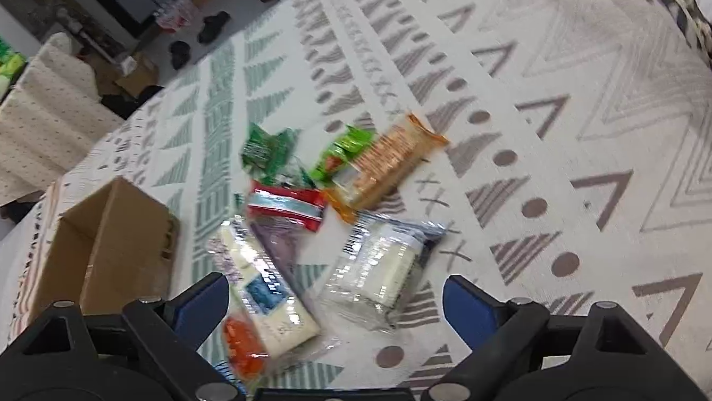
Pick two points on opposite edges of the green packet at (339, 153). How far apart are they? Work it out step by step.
True size ≈ 6.2 cm
Endpoints: (313, 180), (364, 129)
Size in pixels = √((364 − 313)² + (180 − 129)²) = 72 px
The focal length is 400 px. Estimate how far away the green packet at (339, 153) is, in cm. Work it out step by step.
Distance = focal length × true size / size in pixels = 400 × 6.2 / 72 = 34.4 cm
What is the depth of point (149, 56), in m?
2.513
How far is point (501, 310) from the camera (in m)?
0.091
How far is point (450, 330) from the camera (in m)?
0.222
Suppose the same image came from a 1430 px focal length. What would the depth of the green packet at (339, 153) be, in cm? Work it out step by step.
Distance = focal length × true size / size in pixels = 1430 × 6.2 / 72 = 123.1 cm
